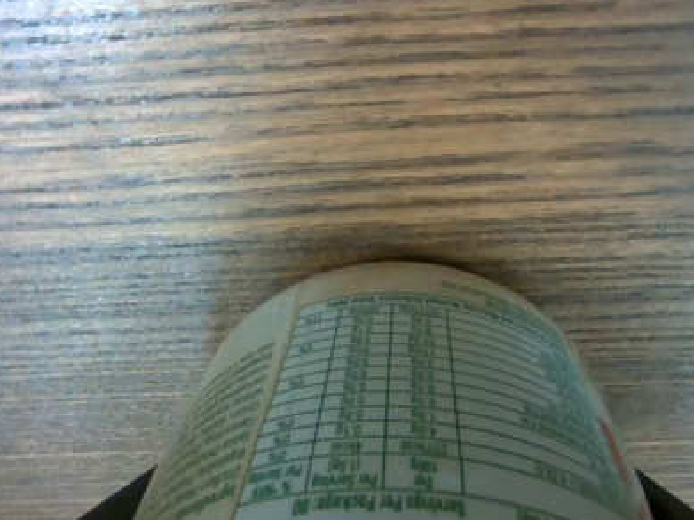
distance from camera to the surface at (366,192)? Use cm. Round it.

9 cm

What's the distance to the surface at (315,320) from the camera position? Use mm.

80 mm

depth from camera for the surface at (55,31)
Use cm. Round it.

8 cm

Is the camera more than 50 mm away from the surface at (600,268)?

yes

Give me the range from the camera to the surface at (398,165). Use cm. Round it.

8 cm

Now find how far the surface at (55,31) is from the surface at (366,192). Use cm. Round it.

5 cm

